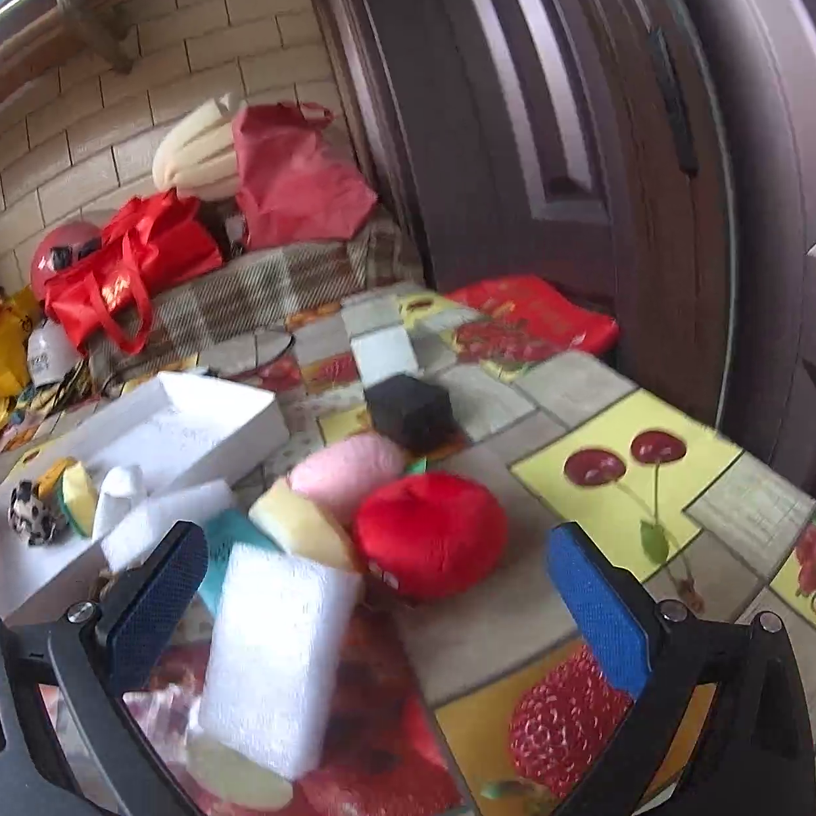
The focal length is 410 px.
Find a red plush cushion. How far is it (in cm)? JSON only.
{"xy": [431, 532], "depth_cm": 15.7}
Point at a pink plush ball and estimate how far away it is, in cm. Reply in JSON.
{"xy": [340, 476], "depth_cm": 22.3}
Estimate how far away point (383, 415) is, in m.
0.30
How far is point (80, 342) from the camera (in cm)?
68.2
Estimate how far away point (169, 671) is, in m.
0.16
